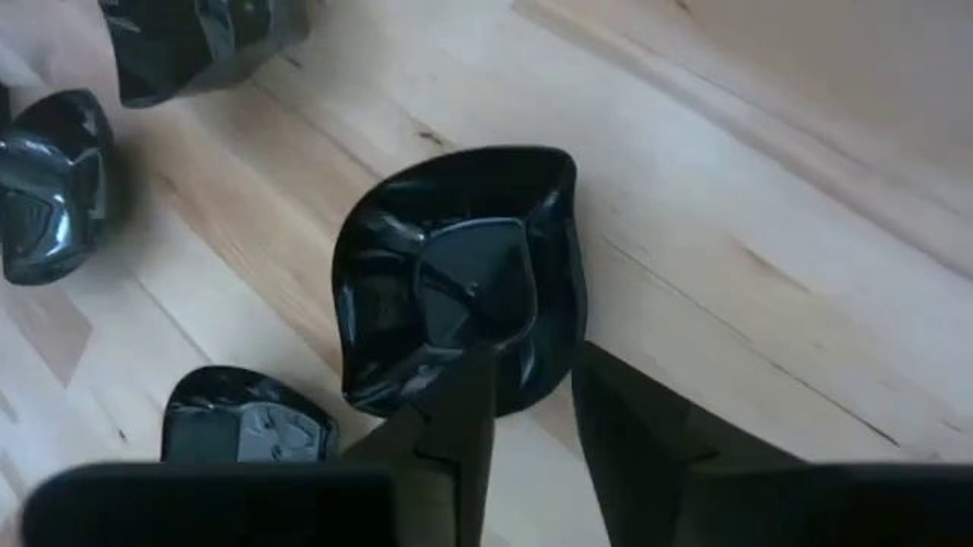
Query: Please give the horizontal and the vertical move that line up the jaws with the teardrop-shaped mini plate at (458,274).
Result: 19 mm left and 2 mm up, roughly.
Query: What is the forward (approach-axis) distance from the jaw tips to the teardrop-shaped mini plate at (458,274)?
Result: 49 mm.
